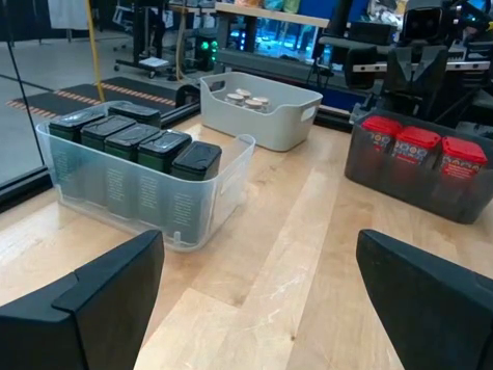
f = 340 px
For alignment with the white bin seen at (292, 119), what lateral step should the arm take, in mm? Looks like 91 millimeters right.
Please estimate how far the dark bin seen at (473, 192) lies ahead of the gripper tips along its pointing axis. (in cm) About 28.7 centimeters, forward only.
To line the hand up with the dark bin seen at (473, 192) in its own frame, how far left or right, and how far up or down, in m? You'd move 0.291 meters right and 0.086 meters down.
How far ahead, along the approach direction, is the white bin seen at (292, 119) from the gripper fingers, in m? 0.438 meters ahead.
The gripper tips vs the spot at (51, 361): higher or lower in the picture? The gripper tips are higher in the picture.
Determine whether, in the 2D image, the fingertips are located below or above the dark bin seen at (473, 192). The fingertips appear below the dark bin seen at (473, 192) in the 2D image.
